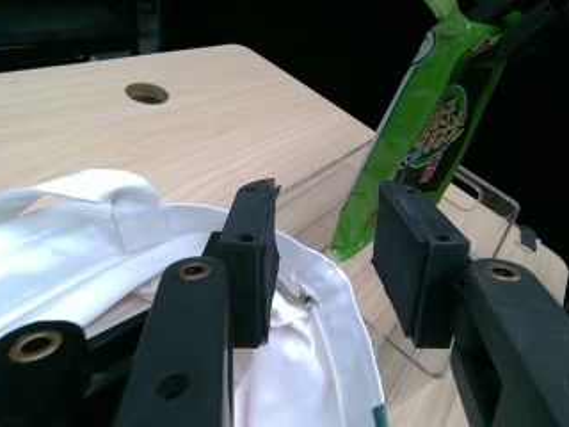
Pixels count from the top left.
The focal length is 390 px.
depth check: the packet at (420,134) vs point (424,242), which is farther
Answer:
packet at (420,134)
What's the range from the camera to point (281,175)? In meters, please. Digits only.
Answer:
0.435
Is point (301,386) further back in the scene than point (70,105)?
Answer:
nope
Roughly how much farther back than point (2,312) is point (77,100)? In meters, please. Digits only.
Answer:
0.236
what is distance of point (20,244) to the camera
In meters, please. Digits only.
Answer:
0.190
